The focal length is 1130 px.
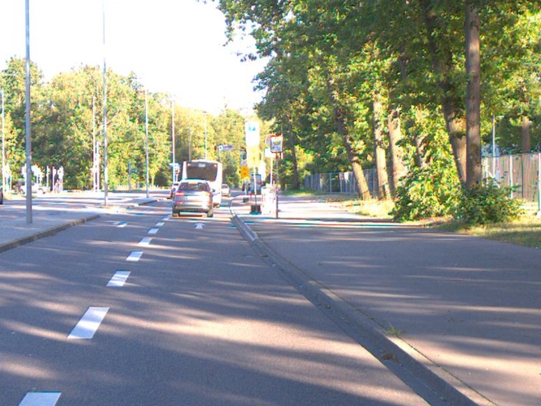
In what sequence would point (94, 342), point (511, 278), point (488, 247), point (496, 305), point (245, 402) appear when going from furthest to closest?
point (488, 247)
point (511, 278)
point (496, 305)
point (94, 342)
point (245, 402)

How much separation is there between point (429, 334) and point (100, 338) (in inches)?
125

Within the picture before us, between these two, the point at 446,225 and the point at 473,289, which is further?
the point at 446,225

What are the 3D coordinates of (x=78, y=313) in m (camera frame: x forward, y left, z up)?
(13.12, 2.24, -1.23)

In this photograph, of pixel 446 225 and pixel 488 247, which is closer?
pixel 488 247

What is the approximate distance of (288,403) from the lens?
8.03 meters

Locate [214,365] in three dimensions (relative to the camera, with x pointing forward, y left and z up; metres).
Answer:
(9.68, 0.49, -1.32)

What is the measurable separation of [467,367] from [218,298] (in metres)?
6.54

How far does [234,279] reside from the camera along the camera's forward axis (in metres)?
18.4

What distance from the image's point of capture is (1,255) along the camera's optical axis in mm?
22348

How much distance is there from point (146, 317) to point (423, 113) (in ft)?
82.3

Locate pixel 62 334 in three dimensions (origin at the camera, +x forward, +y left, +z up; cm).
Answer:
(1137, 211, -127)

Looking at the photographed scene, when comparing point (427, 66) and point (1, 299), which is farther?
point (427, 66)

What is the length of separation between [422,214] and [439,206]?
909 mm

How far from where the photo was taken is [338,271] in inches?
712

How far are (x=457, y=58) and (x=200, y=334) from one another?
23.0 metres

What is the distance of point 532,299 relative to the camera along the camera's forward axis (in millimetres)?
13412

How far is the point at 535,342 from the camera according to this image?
10.1 m

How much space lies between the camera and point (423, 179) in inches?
1442

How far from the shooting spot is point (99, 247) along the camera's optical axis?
84.2 feet

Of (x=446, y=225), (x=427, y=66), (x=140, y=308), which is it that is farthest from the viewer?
(x=427, y=66)

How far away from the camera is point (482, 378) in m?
8.47

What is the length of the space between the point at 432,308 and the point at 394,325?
141cm
